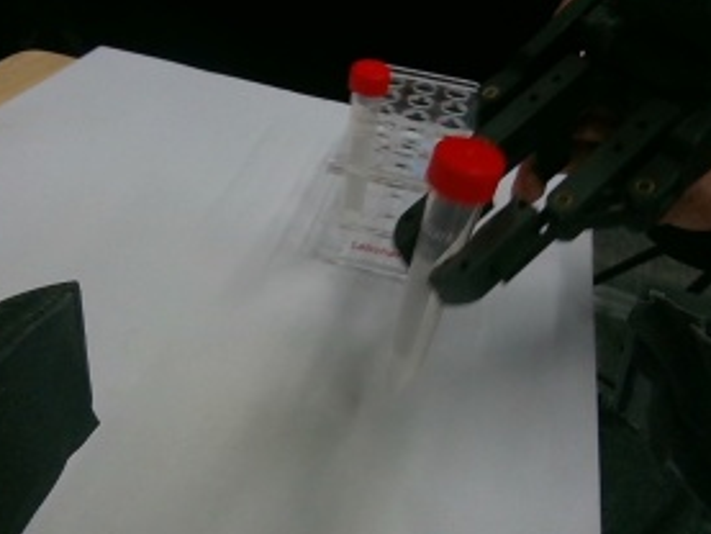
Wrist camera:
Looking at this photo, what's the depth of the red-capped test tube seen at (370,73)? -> 29.3 centimeters
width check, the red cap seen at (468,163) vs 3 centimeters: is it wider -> no
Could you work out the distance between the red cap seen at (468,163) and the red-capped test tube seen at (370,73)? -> 15.3 centimeters
